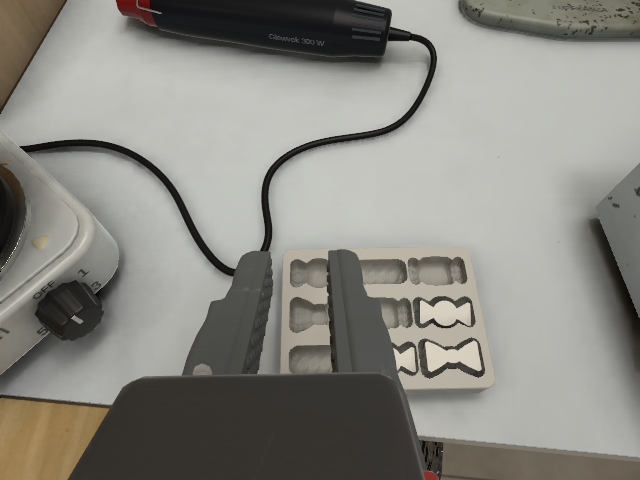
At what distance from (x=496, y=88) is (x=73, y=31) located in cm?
38.7

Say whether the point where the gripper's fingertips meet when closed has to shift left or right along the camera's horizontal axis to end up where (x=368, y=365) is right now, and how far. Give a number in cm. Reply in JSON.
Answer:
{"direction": "right", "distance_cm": 1.9}

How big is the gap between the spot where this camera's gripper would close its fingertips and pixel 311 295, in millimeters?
101

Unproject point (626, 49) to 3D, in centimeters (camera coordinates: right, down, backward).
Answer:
(27.7, -17.2, -39.5)

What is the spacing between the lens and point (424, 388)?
24.1 cm

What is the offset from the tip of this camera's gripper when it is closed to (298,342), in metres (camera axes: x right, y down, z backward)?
(-0.005, 0.048, -0.085)

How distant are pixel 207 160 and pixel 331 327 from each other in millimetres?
243

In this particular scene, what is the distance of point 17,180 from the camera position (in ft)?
0.828

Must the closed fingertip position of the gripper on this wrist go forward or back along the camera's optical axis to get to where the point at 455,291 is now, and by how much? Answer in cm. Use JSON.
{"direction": "forward", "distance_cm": 9.9}

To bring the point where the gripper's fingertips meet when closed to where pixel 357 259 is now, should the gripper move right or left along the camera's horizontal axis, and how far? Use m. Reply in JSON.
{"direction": "right", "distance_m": 0.021}

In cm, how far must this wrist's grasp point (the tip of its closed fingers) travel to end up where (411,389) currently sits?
11.7

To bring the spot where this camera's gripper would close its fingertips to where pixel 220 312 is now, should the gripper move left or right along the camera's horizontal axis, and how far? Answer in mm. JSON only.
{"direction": "left", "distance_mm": 20}

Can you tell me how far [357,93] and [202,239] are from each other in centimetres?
18.1

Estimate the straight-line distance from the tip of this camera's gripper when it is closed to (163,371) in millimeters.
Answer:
143

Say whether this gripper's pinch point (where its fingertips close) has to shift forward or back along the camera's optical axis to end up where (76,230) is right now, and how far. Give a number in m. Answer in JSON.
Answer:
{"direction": "forward", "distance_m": 0.074}

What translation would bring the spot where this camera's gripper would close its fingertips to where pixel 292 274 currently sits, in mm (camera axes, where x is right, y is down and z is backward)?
(-10, 11, -113)

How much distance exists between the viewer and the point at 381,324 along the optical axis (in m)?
0.116

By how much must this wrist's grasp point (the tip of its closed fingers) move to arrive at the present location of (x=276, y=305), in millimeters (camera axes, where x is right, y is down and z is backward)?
(-20, 30, -112)

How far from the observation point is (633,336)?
0.270 m

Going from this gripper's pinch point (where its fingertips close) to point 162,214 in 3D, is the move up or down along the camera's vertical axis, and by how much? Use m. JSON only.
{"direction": "up", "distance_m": 0.030}
